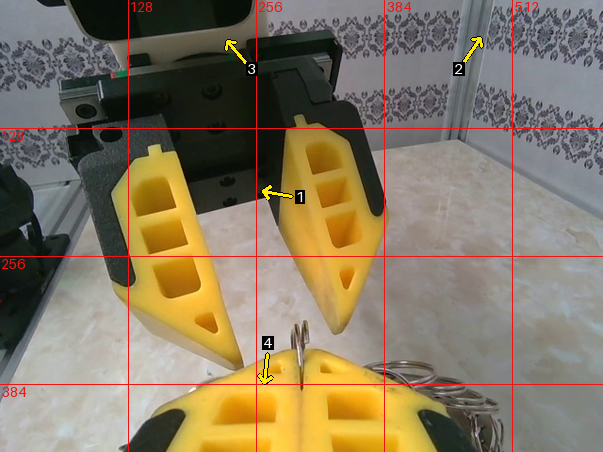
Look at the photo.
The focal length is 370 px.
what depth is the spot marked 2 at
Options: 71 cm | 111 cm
71 cm

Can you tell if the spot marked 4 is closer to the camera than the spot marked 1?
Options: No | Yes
Yes

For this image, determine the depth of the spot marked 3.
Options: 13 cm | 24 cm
13 cm

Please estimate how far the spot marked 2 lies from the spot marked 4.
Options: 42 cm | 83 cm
83 cm

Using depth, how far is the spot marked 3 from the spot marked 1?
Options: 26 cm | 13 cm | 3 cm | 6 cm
6 cm

